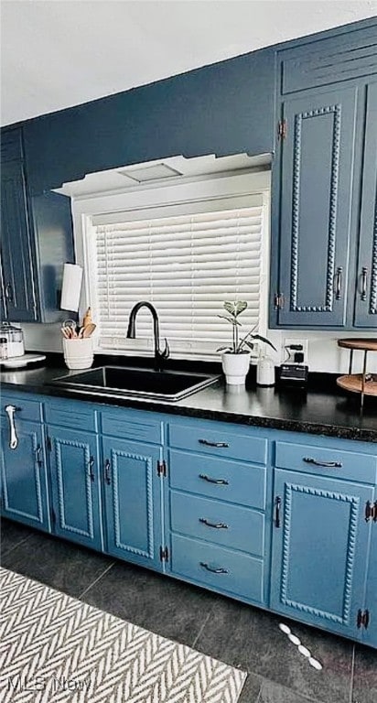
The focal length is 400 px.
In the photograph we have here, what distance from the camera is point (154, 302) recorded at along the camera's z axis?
8.27 feet

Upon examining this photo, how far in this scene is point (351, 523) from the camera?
141 cm

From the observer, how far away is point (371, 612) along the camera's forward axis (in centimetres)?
143

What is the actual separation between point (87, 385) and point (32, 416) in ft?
1.28

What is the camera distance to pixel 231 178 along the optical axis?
84.0 inches

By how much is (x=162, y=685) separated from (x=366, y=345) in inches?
57.1

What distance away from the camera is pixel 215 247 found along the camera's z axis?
7.45ft

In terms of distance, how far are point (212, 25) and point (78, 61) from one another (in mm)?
602

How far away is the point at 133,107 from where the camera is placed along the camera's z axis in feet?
6.34

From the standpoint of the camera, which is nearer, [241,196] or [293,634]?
[293,634]

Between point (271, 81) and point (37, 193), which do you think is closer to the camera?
point (271, 81)

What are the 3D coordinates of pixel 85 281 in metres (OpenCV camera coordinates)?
(-0.69, -0.47, 2.67)

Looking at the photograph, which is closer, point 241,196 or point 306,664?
point 306,664

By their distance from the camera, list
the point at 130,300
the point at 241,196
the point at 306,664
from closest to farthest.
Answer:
the point at 306,664 → the point at 241,196 → the point at 130,300

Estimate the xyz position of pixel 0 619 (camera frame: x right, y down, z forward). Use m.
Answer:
(-0.81, 1.15, 1.71)

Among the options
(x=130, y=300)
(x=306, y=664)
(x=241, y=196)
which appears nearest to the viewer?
(x=306, y=664)

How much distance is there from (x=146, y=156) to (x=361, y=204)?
1.03 m

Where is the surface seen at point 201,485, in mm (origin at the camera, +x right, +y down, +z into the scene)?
(56, 570, 1686)

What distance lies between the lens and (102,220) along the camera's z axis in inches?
102

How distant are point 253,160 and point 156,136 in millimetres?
495

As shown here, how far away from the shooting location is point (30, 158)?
2.29 m

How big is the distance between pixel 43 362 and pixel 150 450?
131 cm

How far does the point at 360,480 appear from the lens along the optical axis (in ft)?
4.49
